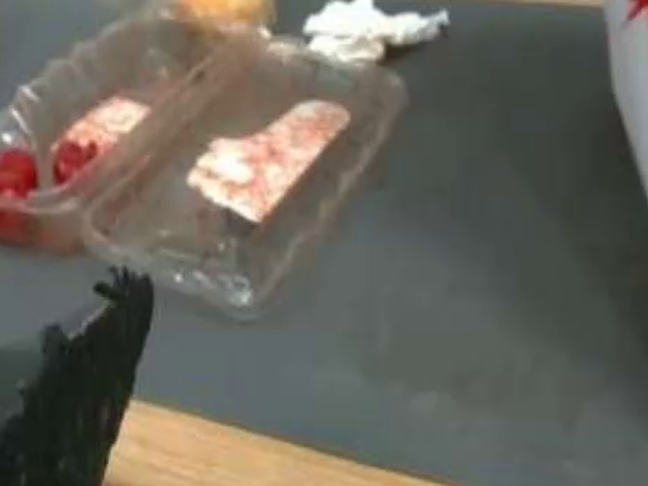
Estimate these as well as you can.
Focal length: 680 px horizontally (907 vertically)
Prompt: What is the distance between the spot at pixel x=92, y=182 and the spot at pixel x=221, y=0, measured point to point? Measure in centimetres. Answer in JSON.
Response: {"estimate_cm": 20.7}

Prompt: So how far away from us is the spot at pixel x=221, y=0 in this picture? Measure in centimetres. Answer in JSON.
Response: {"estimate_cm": 54.2}

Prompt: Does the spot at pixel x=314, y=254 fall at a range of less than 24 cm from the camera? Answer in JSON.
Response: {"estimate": false}

